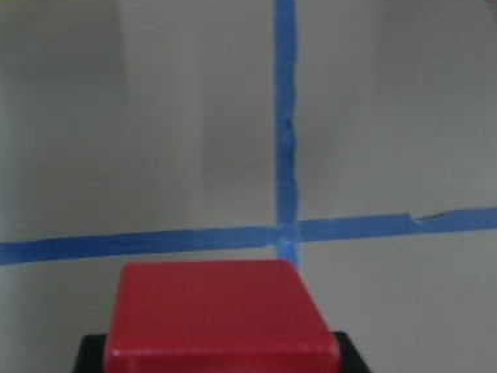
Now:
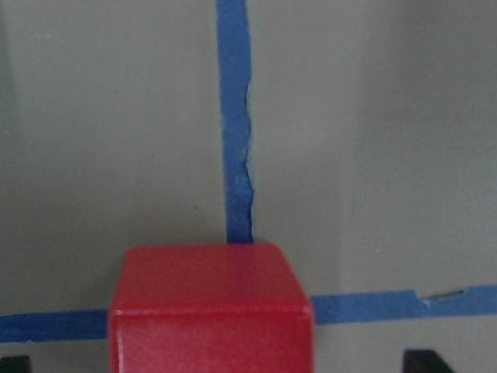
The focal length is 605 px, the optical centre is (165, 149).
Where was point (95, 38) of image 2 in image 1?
[185, 29]
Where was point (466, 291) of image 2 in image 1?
[446, 215]
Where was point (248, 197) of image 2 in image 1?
[291, 145]
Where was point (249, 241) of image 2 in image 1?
[292, 179]
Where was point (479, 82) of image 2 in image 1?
[457, 63]
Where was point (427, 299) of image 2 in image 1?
[418, 220]
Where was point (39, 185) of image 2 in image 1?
[140, 137]
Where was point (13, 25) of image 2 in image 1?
[125, 19]
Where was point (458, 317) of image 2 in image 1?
[440, 234]
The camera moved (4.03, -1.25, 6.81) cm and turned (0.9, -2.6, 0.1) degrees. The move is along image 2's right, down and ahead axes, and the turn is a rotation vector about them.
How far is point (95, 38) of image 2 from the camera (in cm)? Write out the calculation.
Same point in image 1: (185, 29)
Lens distortion: small
Corrected for the turn = (185, 29) rotated by (-0.9, 2.6, -0.1) degrees = (212, 39)
Shift in x = 212 − 95 = 117 px
Pixels from centre = 212 − 165 = 47 px
Depth = (focal length × move right − pixels from centre × move ahead) ÷ shift = (605 × 4.03 − 47 × 6.81) ÷ 117 = (2438.15 − 320.07) ÷ 117 = 2118.08 ÷ 117 = 18.1 cm
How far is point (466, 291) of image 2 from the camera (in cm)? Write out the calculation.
Same point in image 1: (446, 215)
Lens distortion: small
Corrected for the turn = (446, 215) rotated by (-0.9, 2.6, -0.1) degrees = (481, 226)
Shift in y = 226 − 291 = -65 px
Pixels from centre = 226 − 149 = 77 px
Depth = (focal length × move down − pixels from centre × move ahead) ÷ shift = (605 × (-1.25) − 77 × 6.81) ÷ (-65) = (-756.25 − 524.37) ÷ (-65) = -1280.62 ÷ (-65) = 19.7 cm
